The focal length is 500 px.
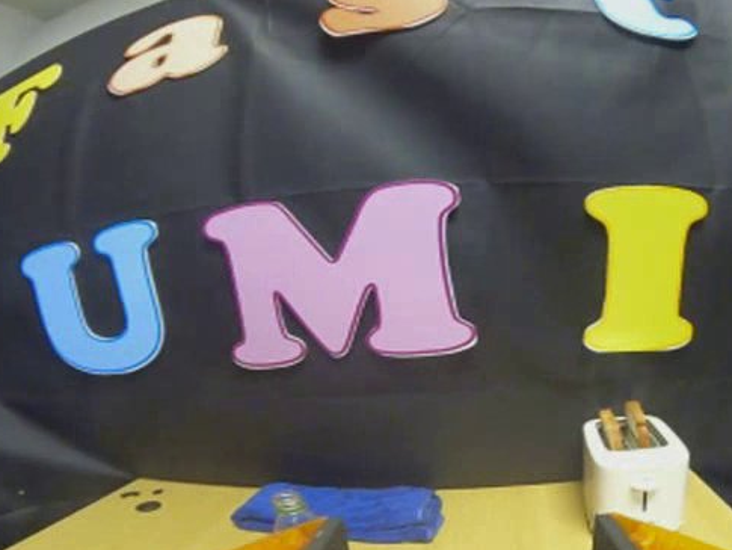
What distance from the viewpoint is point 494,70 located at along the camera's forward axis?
2.013 ft

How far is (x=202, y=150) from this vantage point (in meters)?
0.711

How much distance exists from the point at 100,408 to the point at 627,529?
3.117ft

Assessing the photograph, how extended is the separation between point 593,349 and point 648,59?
20.29 inches

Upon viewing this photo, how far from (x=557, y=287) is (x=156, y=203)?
0.642m

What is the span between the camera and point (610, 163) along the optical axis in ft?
1.941

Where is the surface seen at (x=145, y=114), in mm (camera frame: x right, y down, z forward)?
(-386, -320, 713)

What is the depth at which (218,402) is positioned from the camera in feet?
2.482

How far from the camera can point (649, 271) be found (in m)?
0.587

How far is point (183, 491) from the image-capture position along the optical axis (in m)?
0.856

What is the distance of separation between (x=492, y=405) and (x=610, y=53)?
638 mm

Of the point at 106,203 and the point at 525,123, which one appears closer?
the point at 525,123

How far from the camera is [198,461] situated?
0.804 m

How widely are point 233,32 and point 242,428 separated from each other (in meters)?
0.756

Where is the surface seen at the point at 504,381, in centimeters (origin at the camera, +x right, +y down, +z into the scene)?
(20.3, 17.6, 66.3)

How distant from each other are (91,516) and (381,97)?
3.305 feet

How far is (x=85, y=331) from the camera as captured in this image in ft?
2.498

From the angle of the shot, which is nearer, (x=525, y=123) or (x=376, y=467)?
(x=525, y=123)

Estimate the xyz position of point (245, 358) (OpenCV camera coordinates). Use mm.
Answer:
(-195, 142, 730)

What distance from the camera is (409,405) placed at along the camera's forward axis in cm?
69.9
